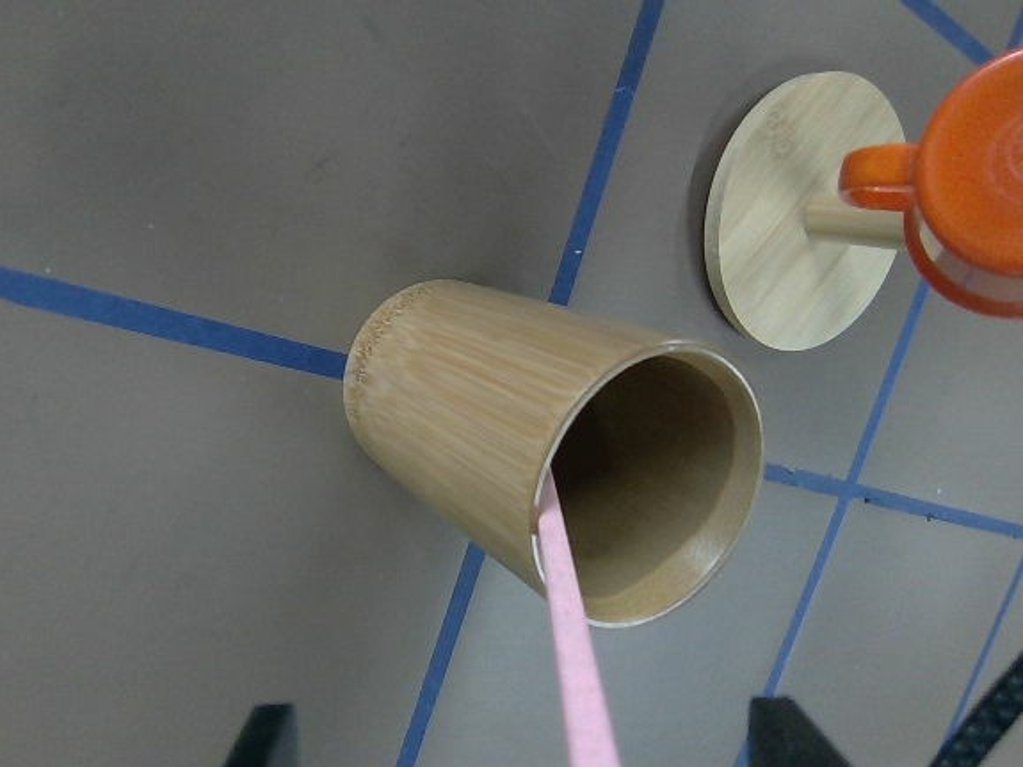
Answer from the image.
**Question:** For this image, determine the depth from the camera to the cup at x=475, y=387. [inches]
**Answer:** 9.2 inches

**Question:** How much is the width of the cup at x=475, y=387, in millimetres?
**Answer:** 73 millimetres

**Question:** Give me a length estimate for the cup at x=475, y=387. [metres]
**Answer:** 0.147 metres

